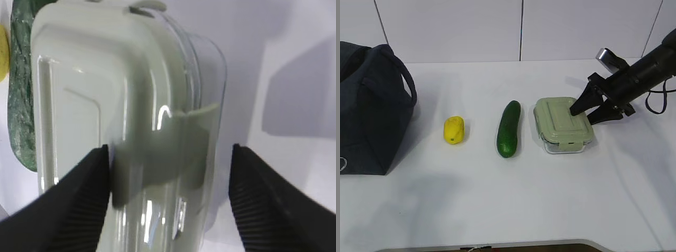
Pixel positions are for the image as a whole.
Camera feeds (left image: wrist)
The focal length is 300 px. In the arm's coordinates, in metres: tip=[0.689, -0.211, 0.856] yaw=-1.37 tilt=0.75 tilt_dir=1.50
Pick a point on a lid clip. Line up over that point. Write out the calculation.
Lid clip: at (177, 123)
Going straight down, the gripper lands at: (169, 165)
Gap right in the image ≈ 0.012 m
Gap up in the image ≈ 0.023 m
Image right, in the arm's axes = (cos(yaw), sin(yaw)) = (cos(-1.37), sin(-1.37)) = (0.199, -0.980)
Image up, in the arm's axes = (-sin(yaw), cos(yaw)) = (0.980, 0.199)
Move = gap right × image right + gap up × image up = 0.012 × (0.199, -0.980) + 0.023 × (0.980, 0.199) = (0.025, -0.007) m
Target = tip + move = (0.689, -0.211) + (0.025, -0.007) = (0.714, -0.218) m
Distance to move = √(0.025² + (-0.007)²) = 0.026 m
Lined up before moving (within 0.02 m)? 0.026 ≥ 0.02, so no
